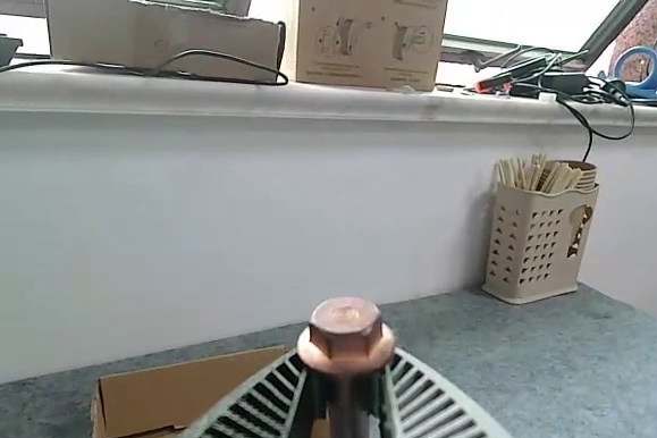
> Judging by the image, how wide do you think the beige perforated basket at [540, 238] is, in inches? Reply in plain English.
The true width of the beige perforated basket at [540, 238] is 5.6 in.
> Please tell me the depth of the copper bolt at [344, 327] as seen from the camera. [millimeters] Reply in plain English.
In this image, the depth of the copper bolt at [344, 327] is roughly 109 mm.
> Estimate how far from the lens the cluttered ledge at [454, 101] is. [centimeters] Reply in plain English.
Looking through the camera, the cluttered ledge at [454, 101] is about 60.4 cm away.
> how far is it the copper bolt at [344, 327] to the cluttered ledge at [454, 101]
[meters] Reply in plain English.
The segment joining the copper bolt at [344, 327] and the cluttered ledge at [454, 101] has a length of 0.551 m.
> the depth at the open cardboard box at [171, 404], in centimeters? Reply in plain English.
Looking through the camera, the open cardboard box at [171, 404] is about 41.3 cm away.
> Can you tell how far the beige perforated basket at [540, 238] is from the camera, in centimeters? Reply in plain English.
From the viewpoint of this photo, the beige perforated basket at [540, 238] is 69.0 cm away.
